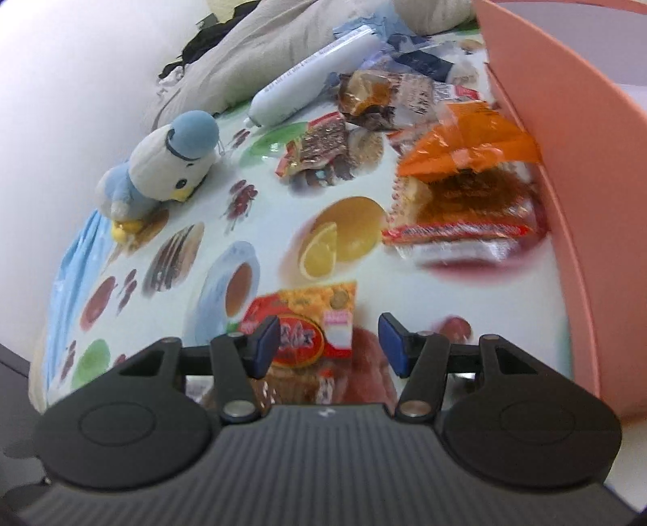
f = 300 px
<question>What depth would a depth sensor at the camera report for the surface at <283, 393>?
1: 15.8 centimetres
2: 29.3 centimetres</question>
<answer>1</answer>
<question>Could you estimate how far the surface at <302, 329> is from the camera?
1: 8.1 centimetres
2: 16.2 centimetres</question>
<answer>2</answer>
<question>Need the closer of the surface at <165, 229> and the surface at <487, 90> to the camera.
1: the surface at <487, 90>
2: the surface at <165, 229></question>
<answer>1</answer>
<question>From the camera's point of view, which is nearer: the surface at <250, 289> or the surface at <132, 72>?
1: the surface at <132, 72>
2: the surface at <250, 289></question>
<answer>2</answer>
<question>How far is the surface at <165, 229> away from the surface at <302, 329>?
1: 17.9 centimetres
2: 31.8 centimetres
3: 56.6 centimetres
4: 100.6 centimetres</question>
<answer>2</answer>
<question>Let me check the distance from the surface at <132, 72> to the surface at <426, 295>.
1: 199.3 centimetres
2: 376.3 centimetres
3: 55.9 centimetres
4: 105.6 centimetres</question>
<answer>1</answer>
